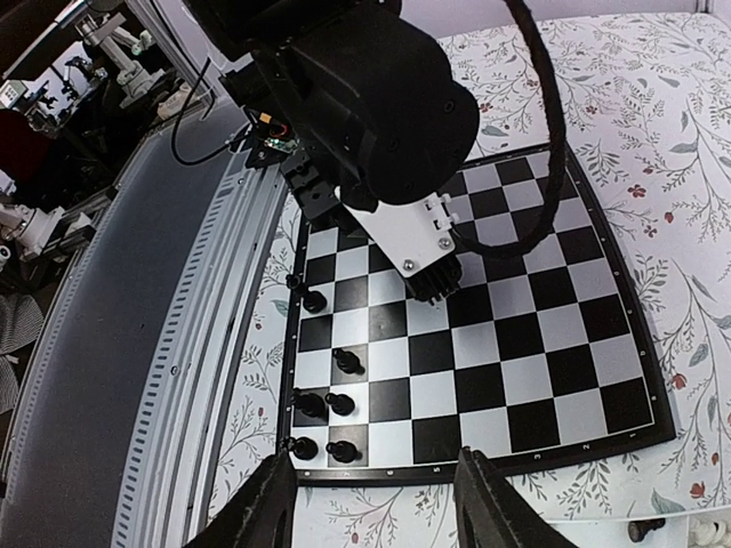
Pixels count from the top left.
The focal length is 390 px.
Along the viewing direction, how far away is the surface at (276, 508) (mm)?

82

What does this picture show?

A black robot arm reaches over a black-and-white chessboard with a few dark pieces along one side, set on a floral tablecloth, with another gripper's fingers at the bottom edge.

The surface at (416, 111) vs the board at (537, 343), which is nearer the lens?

surface at (416, 111)

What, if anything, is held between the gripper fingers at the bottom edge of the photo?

The gripper fingers at the bottom edge are not holding anything.

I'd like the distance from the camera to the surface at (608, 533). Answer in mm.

171

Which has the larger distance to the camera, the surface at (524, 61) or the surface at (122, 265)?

surface at (122, 265)

